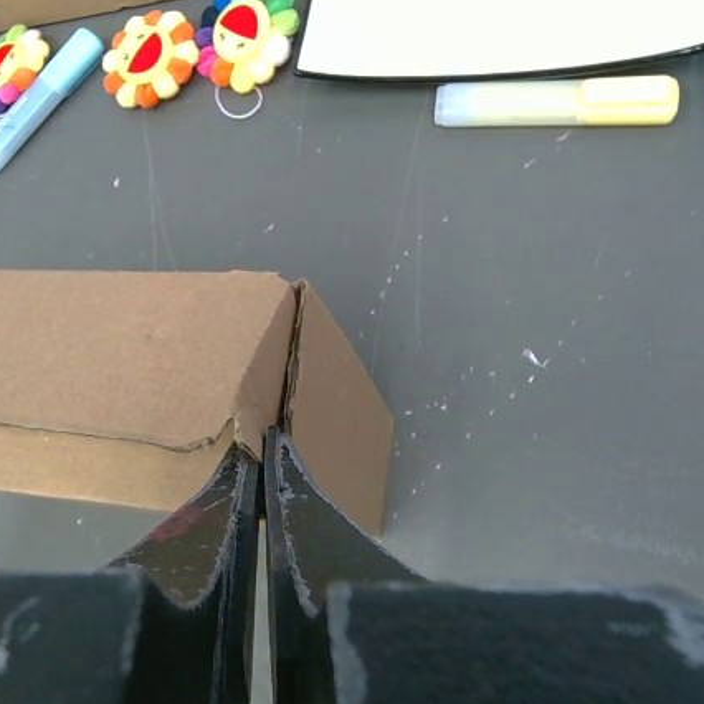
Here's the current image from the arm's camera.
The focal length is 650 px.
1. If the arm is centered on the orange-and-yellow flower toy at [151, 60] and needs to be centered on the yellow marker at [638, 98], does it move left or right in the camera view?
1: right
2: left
1
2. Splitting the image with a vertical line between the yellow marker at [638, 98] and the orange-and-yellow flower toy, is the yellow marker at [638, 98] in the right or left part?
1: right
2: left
1
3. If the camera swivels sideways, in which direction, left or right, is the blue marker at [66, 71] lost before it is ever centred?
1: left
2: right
2
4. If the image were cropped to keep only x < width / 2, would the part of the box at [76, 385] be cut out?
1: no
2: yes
1
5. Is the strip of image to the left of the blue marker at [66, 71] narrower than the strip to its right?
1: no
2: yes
2
